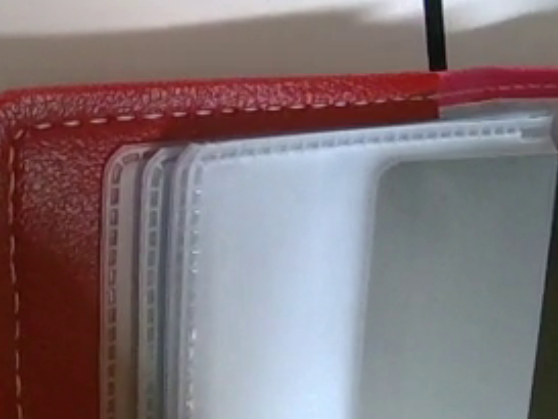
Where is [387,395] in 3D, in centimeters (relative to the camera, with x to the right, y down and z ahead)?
(1.4, 2.4, 10.6)

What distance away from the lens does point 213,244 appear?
0.273ft

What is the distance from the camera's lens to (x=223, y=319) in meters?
0.086

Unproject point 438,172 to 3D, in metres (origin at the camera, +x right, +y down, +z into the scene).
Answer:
(0.019, -0.004, 0.103)

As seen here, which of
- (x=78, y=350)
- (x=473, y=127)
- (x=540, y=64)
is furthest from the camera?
(x=540, y=64)

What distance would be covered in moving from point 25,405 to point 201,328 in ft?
0.065

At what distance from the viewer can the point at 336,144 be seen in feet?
0.300

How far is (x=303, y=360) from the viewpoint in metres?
0.096

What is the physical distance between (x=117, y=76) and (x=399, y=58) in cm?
4.4

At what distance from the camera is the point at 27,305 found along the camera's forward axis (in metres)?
0.075

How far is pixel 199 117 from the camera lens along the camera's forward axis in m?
0.084

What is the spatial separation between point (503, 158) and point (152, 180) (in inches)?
1.99

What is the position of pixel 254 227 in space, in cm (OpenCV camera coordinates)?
(-0.3, 0.2, 8.6)

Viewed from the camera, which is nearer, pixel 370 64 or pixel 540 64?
pixel 370 64

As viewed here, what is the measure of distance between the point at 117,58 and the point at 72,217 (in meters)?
0.018

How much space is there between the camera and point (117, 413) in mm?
83

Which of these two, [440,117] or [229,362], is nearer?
[229,362]

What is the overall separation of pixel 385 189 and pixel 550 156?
2.8 centimetres

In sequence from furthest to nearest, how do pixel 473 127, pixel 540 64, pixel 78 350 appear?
1. pixel 540 64
2. pixel 473 127
3. pixel 78 350

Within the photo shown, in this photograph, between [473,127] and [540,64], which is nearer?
[473,127]

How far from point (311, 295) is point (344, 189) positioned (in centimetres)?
1.3

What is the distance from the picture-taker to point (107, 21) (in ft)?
0.267

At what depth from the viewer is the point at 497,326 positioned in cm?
11.4
